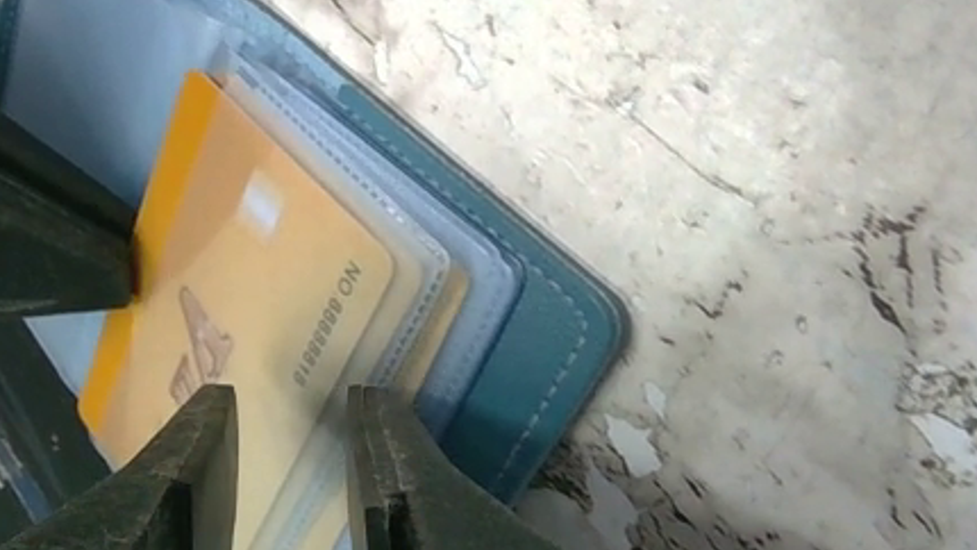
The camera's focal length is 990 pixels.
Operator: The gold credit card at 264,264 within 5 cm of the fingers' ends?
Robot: yes
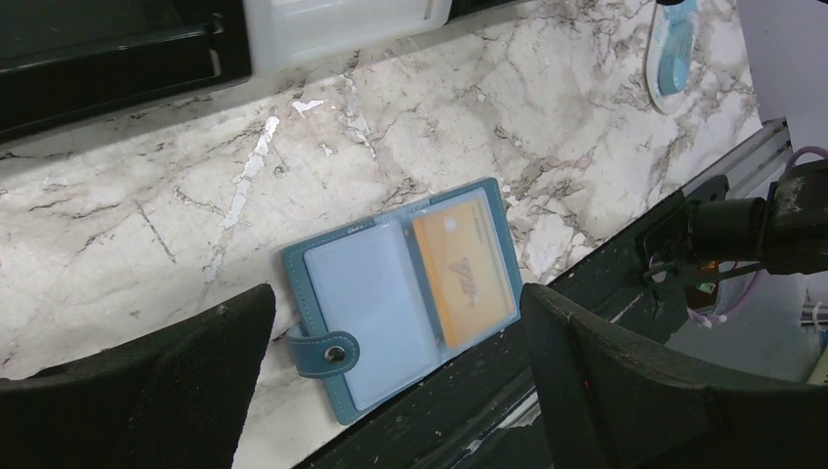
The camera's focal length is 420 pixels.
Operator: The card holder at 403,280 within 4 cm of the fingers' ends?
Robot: no
